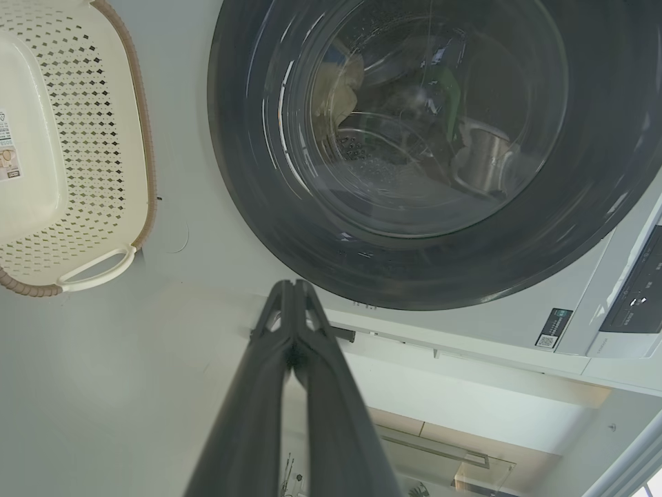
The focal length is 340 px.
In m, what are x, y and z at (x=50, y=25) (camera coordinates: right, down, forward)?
(-0.300, -0.241, 0.314)

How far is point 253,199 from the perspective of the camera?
0.44 metres

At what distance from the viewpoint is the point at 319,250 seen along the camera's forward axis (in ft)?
1.54

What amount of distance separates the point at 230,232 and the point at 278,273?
0.10 metres

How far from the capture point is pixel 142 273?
553mm

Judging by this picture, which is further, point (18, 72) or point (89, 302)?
point (89, 302)

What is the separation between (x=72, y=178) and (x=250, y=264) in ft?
0.88

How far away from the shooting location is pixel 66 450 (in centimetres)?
55.9

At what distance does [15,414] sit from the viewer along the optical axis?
44.9 cm

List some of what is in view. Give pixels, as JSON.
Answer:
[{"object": "door", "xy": [237, 123]}]

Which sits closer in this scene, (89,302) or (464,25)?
(464,25)

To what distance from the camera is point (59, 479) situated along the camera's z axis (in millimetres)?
547

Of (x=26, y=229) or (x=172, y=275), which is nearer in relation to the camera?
(x=26, y=229)

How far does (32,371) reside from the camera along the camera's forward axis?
0.47 metres

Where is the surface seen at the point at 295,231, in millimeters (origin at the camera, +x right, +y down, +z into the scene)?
(-49, -23, 467)

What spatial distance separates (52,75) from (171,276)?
1.072 feet

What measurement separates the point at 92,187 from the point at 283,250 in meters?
0.26

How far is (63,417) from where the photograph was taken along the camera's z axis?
547 mm
